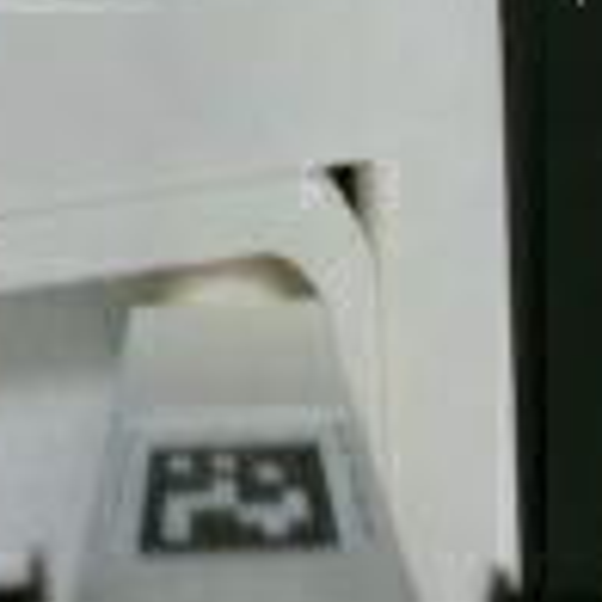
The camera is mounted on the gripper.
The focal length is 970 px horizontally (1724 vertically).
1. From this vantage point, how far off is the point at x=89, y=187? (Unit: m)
Estimated at 0.152 m.
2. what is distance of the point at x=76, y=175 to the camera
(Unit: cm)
That's 15.2 cm.
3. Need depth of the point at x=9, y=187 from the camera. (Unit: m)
It's 0.151 m away.
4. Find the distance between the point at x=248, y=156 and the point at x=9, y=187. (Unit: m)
My estimate is 0.038 m.
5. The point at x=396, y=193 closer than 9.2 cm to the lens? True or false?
False
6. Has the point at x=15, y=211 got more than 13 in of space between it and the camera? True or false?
False
